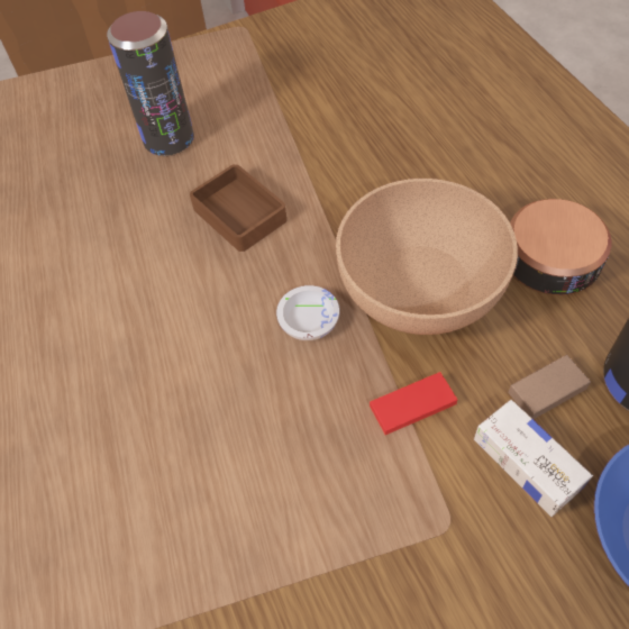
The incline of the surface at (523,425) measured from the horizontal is 0 degrees.
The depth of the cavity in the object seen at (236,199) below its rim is 17 millimetres.
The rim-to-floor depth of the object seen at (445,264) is 54 millimetres.
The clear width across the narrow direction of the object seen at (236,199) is 52 millimetres.
